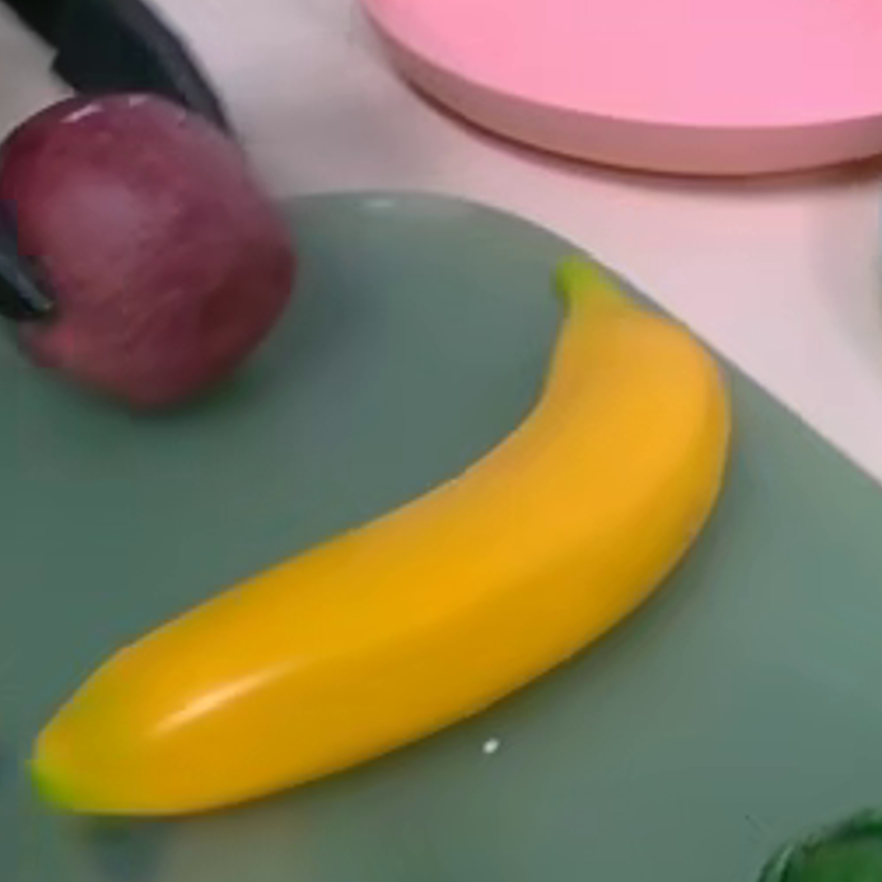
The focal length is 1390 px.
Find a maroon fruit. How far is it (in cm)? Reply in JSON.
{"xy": [148, 225], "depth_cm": 24.2}
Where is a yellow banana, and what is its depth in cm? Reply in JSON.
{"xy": [390, 631], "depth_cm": 20.4}
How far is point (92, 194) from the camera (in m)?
0.242
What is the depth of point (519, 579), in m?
0.211
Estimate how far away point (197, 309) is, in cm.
25.1
